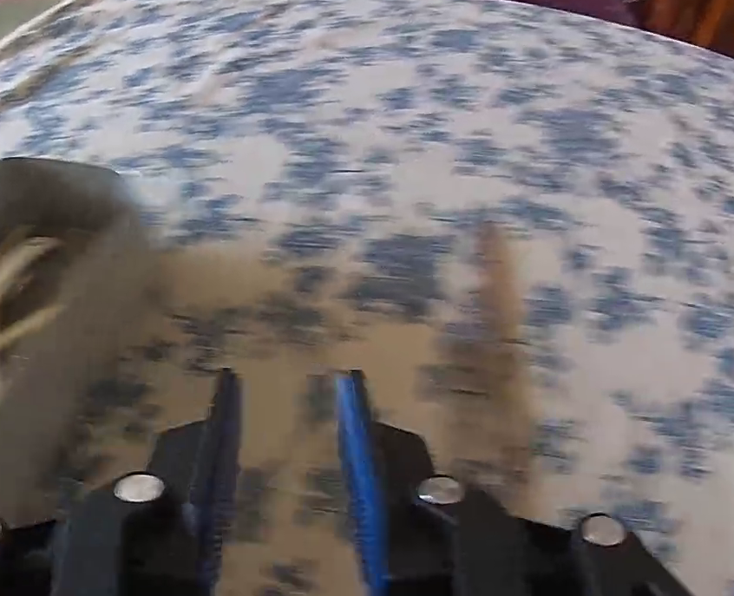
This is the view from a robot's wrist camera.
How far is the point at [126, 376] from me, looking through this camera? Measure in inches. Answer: Roughly 9 in.
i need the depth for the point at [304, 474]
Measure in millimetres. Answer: 205 mm from the camera.
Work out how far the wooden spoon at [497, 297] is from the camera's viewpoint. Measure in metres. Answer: The camera is 0.27 m from the wooden spoon at [497, 297].
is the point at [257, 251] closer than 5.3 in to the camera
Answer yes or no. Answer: No.
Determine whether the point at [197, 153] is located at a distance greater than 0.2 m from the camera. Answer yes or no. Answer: Yes.
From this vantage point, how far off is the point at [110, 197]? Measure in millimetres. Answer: Approximately 256 mm.
